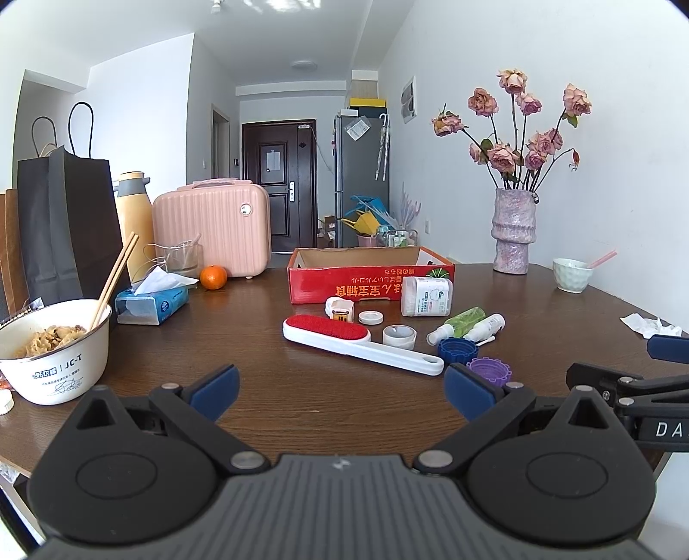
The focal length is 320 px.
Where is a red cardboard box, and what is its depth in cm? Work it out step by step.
Position in the image: (355, 273)
Endpoints: (288, 276), (454, 272)
Apparent size = √((454 − 288)² + (276 − 272)²) = 166 px
Real size ≈ 32.3 cm
Depth = focal length × real size ÷ apparent size = 320 × 32.3 ÷ 166 = 62.3 cm
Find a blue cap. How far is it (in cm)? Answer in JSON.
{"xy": [455, 350], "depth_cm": 40.4}
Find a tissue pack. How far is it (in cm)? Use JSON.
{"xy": [154, 308], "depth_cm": 49.1}
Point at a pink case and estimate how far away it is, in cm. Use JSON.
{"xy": [228, 210], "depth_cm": 72.5}
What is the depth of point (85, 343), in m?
0.270
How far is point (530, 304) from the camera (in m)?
0.586
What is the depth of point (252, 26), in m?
2.269
